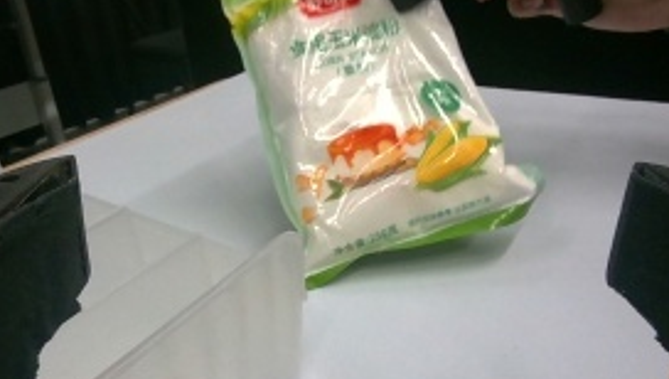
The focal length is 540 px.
1. Now determine: pixel column 616, row 114 or pixel column 288, row 114, which is farther from the camera?
a. pixel column 616, row 114 b. pixel column 288, row 114
a
2. How far from the bag at column 380, row 111 is pixel column 271, row 271?
a. 28 inches b. 6 inches c. 13 inches
b
3. Checking: how far is the bag at column 380, row 111 from my camera right now?
a. 12 inches b. 18 inches
a
4. I'd like the distance from the camera to pixel column 498, row 323.
a. 4 inches b. 11 inches c. 3 inches d. 7 inches
b
5. What is the distance between the camera and pixel column 397, row 190?
a. 12 inches b. 53 inches c. 25 inches
a
